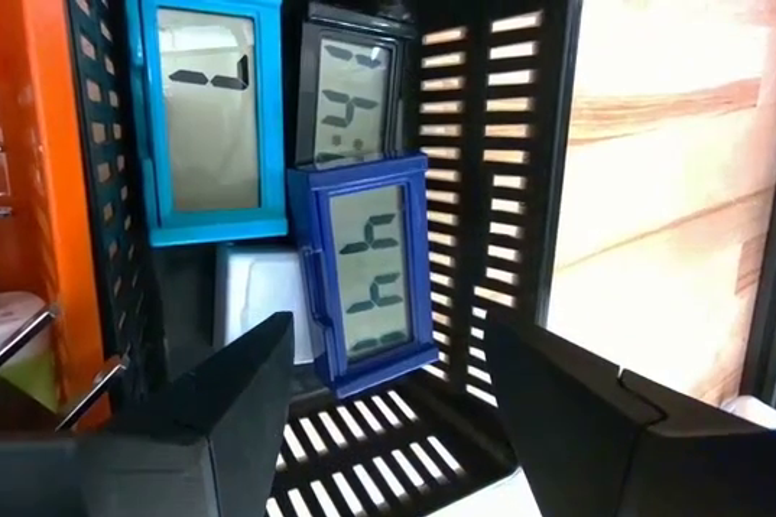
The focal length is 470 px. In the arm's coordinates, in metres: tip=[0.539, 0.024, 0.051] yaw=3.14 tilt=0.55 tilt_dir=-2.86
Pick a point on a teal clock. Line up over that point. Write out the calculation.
Teal clock: pixel (210, 119)
Spot straight below the gripper: (349, 310)
Gap right in the picture ≈ -0.031 m
Gap up in the picture ≈ 0.051 m
Picture right, in the arm's axes = (cos(yaw), sin(yaw)) = (cos(3.14), sin(3.14)) = (-1.000, 0.002)
Picture up, in the arm's axes = (-sin(yaw), cos(yaw)) = (-0.002, -1.000)
Move = gap right · picture right + gap up · picture up = -0.031 · (-1.000, 0.002) + 0.051 · (-0.002, -1.000) = (0.031, -0.051) m
Goal = tip + move = (0.539, 0.024) + (0.031, -0.051) = (0.570, -0.027) m
Length of the move = √(0.031² + (-0.051)²) = 0.060 m
Lined up before the move (within 0.02 m)? 0.060 ≥ 0.02, so no
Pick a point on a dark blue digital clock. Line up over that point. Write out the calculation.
Dark blue digital clock: pixel (361, 272)
Spot straight below the gripper: (349, 310)
Gap right in the picture ≈ 0.004 m
Gap up in the picture ≈ 0.010 m
Picture right, in the arm's axes = (cos(yaw), sin(yaw)) = (cos(3.14), sin(3.14)) = (-1.000, 0.002)
Picture up, in the arm's axes = (-sin(yaw), cos(yaw)) = (-0.002, -1.000)
Move = gap right · picture right + gap up · picture up = 0.004 · (-1.000, 0.002) + 0.010 · (-0.002, -1.000) = (-0.004, -0.010) m
Goal = tip + move = (0.539, 0.024) + (-0.004, -0.010) = (0.535, 0.014) m
Length of the move = √((-0.004)² + (-0.010)²) = 0.011 m
Lined up before the move (within 0.02 m)? 0.011 < 0.02, so yes
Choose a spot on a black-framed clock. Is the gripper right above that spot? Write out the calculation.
Black-framed clock: pixel (346, 88)
Spot straight below the gripper: (349, 310)
Gap right in the picture ≈ 0.008 m
Gap up in the picture ≈ 0.061 m
Picture right, in the arm's axes = (cos(yaw), sin(yaw)) = (cos(3.14), sin(3.14)) = (-1.000, 0.002)
Picture up, in the arm's axes = (-sin(yaw), cos(yaw)) = (-0.002, -1.000)
Move = gap right · picture right + gap up · picture up = 0.008 · (-1.000, 0.002) + 0.061 · (-0.002, -1.000) = (-0.008, -0.061) m
Goal = tip + move = (0.539, 0.024) + (-0.008, -0.061) = (0.531, -0.037) m
Length of the move = √((-0.008)² + (-0.061)²) = 0.062 m
Lined up (within 0.02 m)? 0.062 ≥ 0.02, so no
